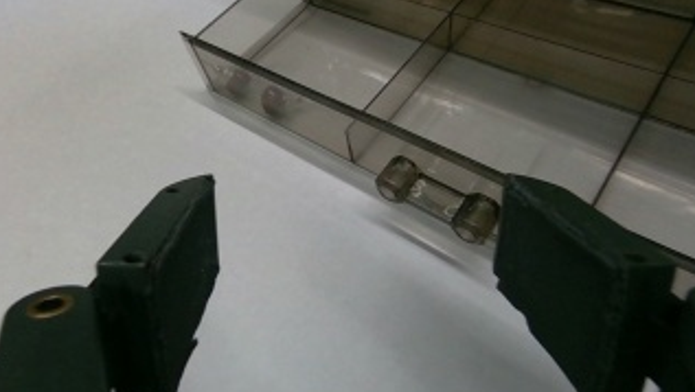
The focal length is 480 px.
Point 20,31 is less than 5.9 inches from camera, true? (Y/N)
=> N
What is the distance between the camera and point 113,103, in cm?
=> Close to 20.0 centimetres.
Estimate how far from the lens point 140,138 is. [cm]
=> The camera is 18.5 centimetres from point 140,138.
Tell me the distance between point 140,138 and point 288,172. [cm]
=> They're about 6.6 centimetres apart.
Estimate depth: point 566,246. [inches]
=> About 2.8 inches.
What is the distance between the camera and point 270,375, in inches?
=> Maybe 5.0 inches.
